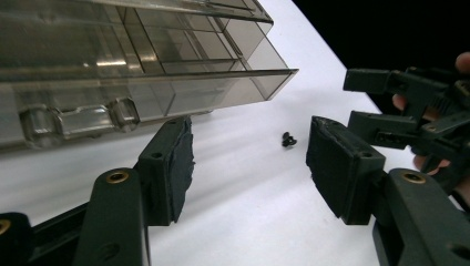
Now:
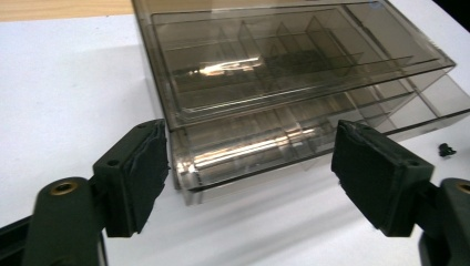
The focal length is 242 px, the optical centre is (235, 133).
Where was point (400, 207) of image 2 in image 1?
on the gripper
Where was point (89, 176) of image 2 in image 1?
out of view
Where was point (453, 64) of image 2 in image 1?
[270, 21]
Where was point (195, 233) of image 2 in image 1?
out of view
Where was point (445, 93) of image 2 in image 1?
[265, 60]
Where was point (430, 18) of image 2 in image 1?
[291, 18]
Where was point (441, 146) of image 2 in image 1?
[284, 136]
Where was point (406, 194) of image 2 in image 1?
on the gripper
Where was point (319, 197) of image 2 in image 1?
hidden
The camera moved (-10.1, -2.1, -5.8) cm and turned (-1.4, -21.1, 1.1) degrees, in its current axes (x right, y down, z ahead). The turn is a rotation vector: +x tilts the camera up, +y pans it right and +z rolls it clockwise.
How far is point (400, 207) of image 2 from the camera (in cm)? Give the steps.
Same point in image 1: it moves with the camera, so can't triangulate
Depth by eye ~ 7.3 cm
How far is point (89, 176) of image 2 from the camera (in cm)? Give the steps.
Same point in image 1: out of view, so can't triangulate
Depth by eye ~ 20.1 cm
